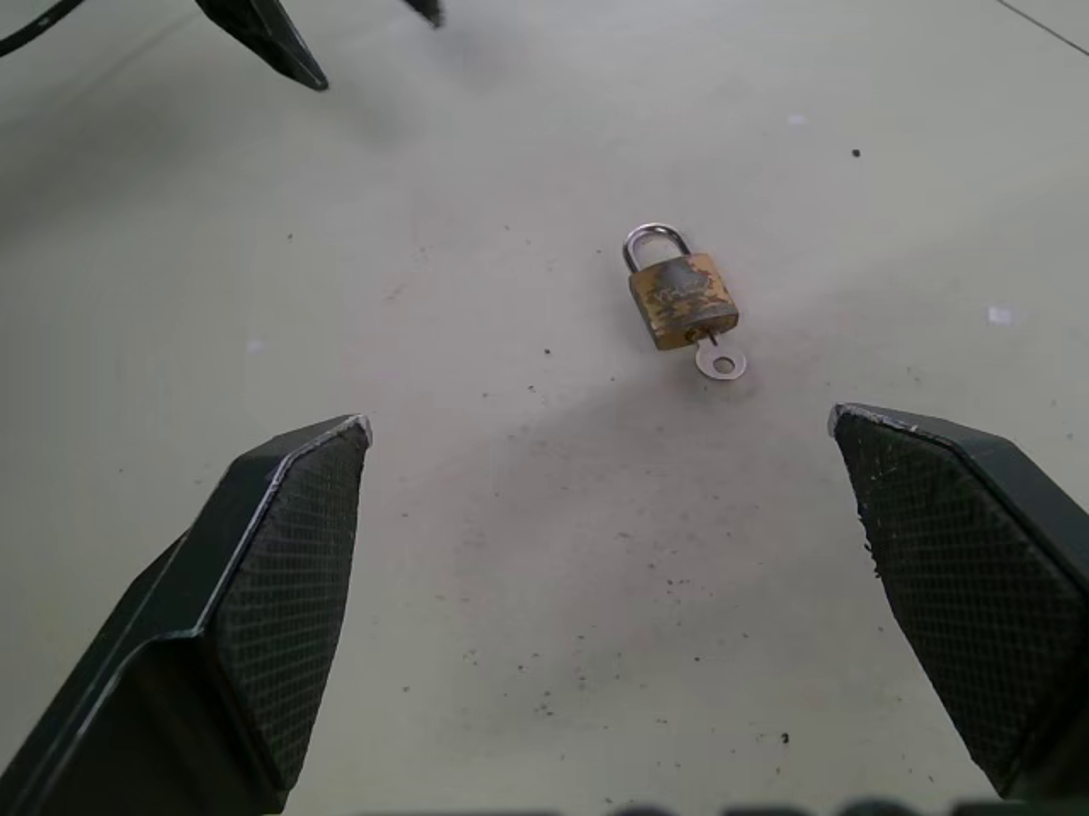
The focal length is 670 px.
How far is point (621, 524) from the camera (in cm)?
16.6
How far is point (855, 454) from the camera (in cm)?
9.8
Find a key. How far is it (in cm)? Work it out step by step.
Location: (718, 359)
Opposite edges: (697, 345), (741, 374)
Span in pixels = sqrt((741 - 697)**2 + (374 - 345)**2) = 53 px
Physical span ~ 1.5 cm
Distance = focal length * physical span / span in pixels = 670 * 1.5 / 53 = 19.0 cm
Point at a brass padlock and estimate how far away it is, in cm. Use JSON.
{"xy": [683, 296], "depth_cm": 19.0}
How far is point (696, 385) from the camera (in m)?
0.18
